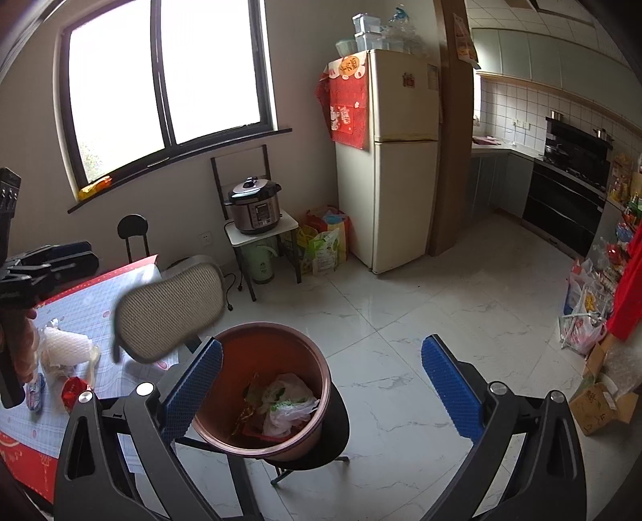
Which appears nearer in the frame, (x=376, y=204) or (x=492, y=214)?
(x=376, y=204)

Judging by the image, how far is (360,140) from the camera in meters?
1.186

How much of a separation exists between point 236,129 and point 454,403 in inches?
69.27

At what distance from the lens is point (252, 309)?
1.459 m

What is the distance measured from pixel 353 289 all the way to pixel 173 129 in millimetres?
1557

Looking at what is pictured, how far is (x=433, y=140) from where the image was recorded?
47.98 inches

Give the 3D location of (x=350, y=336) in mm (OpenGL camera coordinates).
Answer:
(163, -366, -1253)

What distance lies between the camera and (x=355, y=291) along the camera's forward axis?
1.517 meters

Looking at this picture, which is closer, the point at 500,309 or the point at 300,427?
the point at 300,427

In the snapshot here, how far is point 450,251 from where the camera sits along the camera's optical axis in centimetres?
177.7

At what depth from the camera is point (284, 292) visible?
1566mm

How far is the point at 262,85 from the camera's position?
4.283 feet

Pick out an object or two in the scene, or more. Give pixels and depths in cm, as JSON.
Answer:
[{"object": "small white side table", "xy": [263, 232], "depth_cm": 132.1}]

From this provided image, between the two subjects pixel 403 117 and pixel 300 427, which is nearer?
pixel 300 427

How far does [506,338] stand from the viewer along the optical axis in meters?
1.070

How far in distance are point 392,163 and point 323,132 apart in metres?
0.626

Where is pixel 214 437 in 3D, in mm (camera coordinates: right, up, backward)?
(-161, -261, -286)

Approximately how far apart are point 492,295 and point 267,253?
154.2 cm
